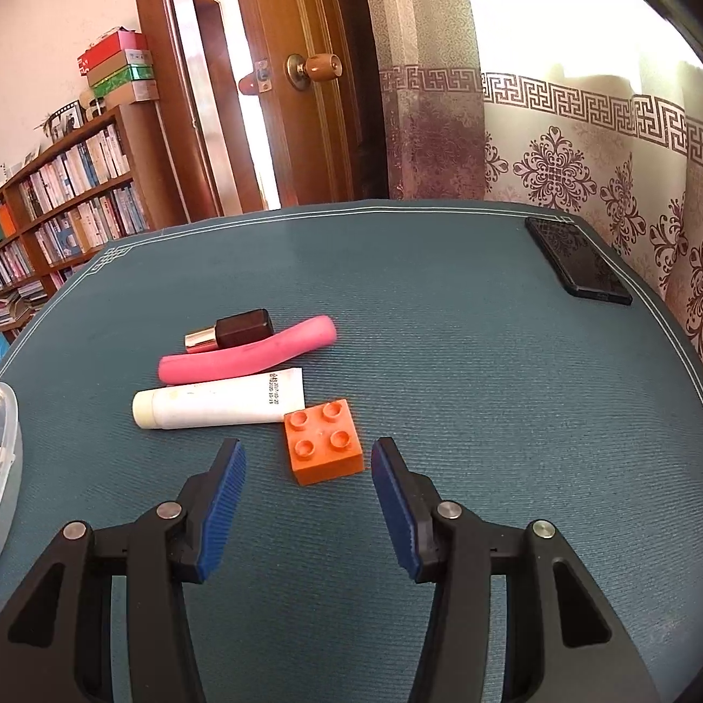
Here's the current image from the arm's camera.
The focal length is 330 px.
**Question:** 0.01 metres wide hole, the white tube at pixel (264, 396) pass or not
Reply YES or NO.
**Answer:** NO

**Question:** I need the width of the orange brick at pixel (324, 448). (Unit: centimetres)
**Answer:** 3.0 centimetres

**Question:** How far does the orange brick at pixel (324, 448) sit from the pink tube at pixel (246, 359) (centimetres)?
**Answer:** 7.0 centimetres

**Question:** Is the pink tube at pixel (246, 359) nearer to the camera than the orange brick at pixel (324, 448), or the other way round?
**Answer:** The orange brick

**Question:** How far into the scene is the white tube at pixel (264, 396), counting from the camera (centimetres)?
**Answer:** 17.0 centimetres

